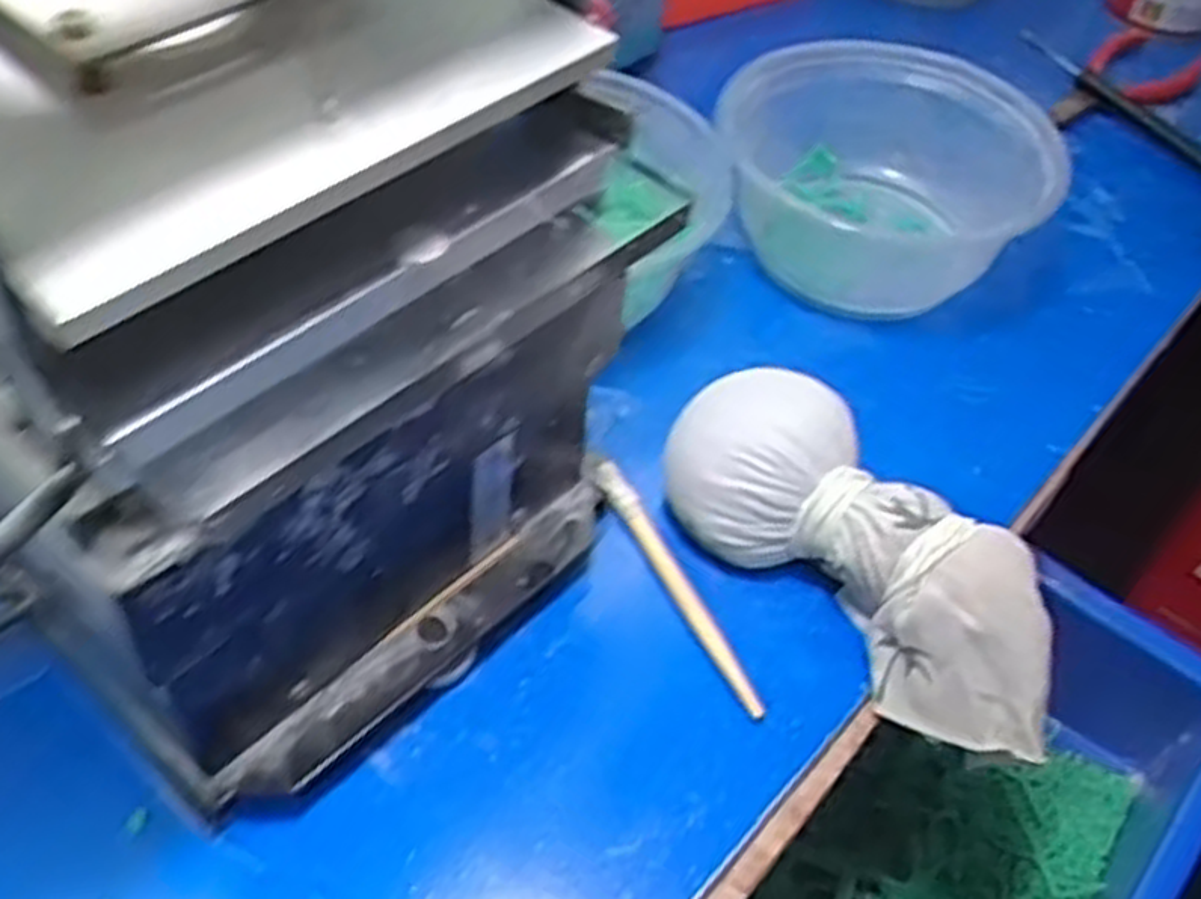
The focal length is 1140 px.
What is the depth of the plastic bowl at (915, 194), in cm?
48.4
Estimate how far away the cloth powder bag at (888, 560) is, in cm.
35.8
